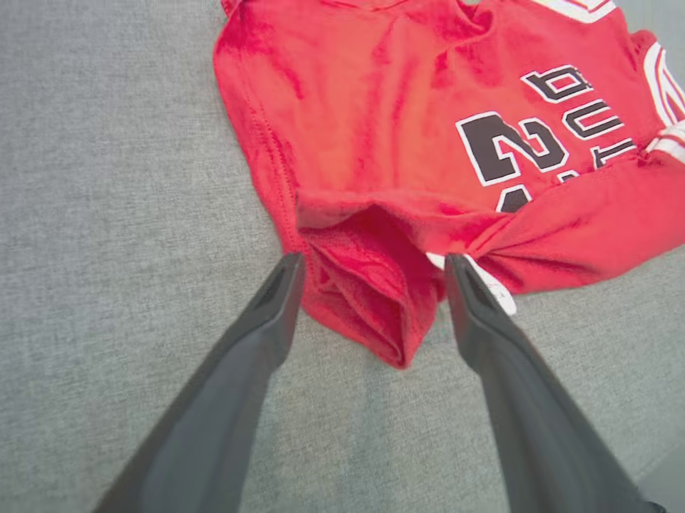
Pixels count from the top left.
> In the actual world, the spot at pixel (312,89) is how far from the garment at (372,107)? Reply in plain English.
I'd say 34 millimeters.
> Camera distance of the garment at (372,107)? Reply in plain English.
It's 191 millimeters away.
> Along the viewing direction, how far away is the spot at pixel (531,182)? Reply in plain English.
The depth is 199 millimeters.
